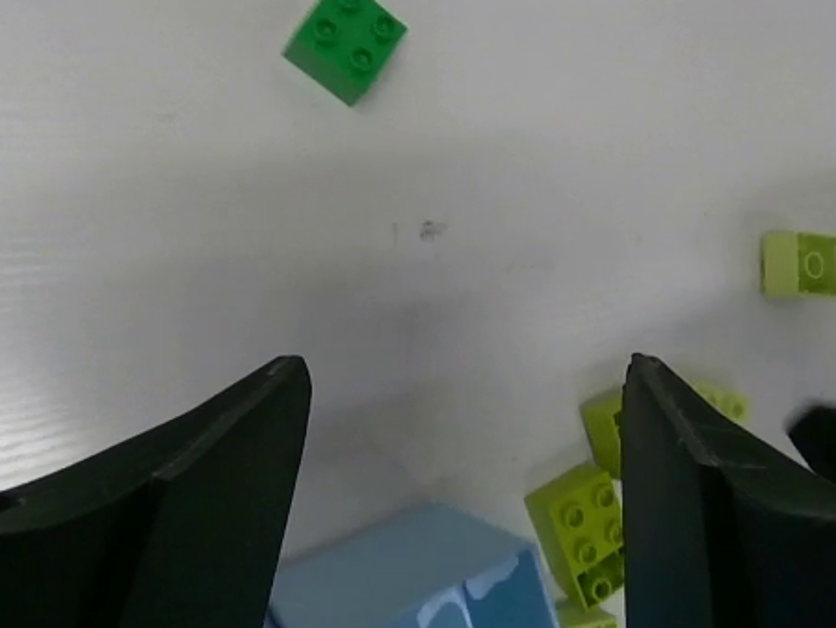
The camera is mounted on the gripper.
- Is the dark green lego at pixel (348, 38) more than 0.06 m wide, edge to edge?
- no
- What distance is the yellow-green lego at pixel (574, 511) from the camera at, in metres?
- 0.290 m
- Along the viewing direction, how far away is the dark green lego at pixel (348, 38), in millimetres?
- 263 mm
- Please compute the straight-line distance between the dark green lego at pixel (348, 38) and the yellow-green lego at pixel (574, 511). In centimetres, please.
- 20.0 cm
